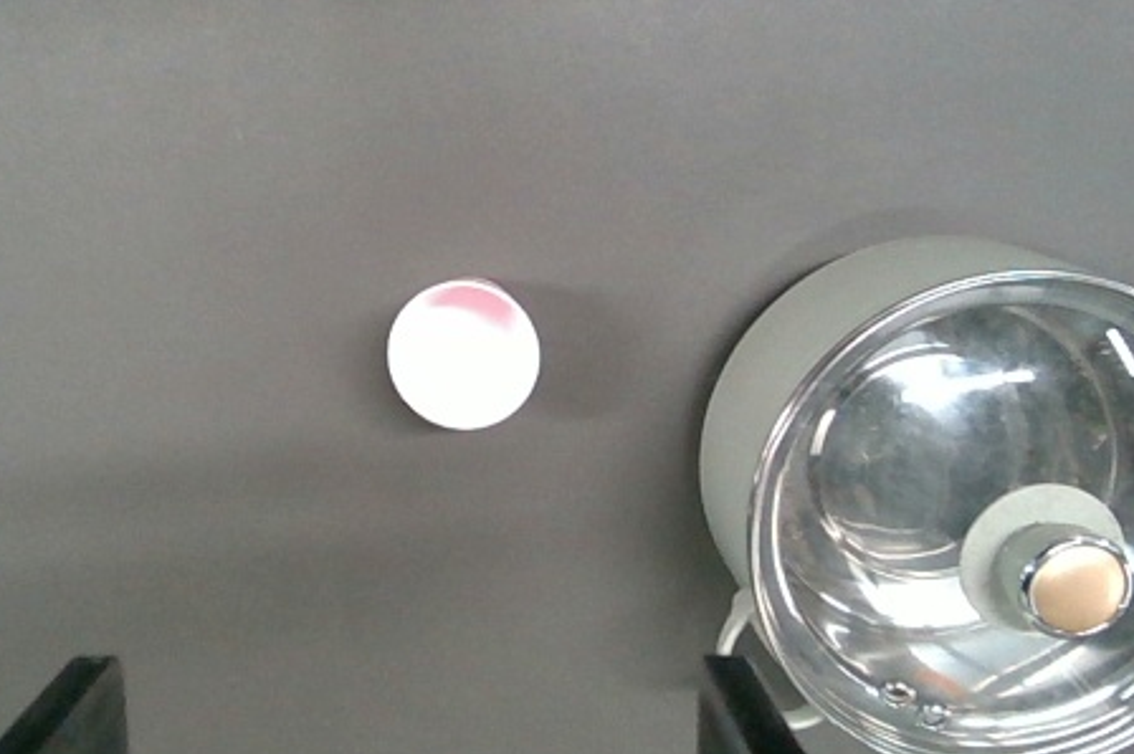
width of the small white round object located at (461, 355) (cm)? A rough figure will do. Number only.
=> 8
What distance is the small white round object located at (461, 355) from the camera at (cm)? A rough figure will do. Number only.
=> 51
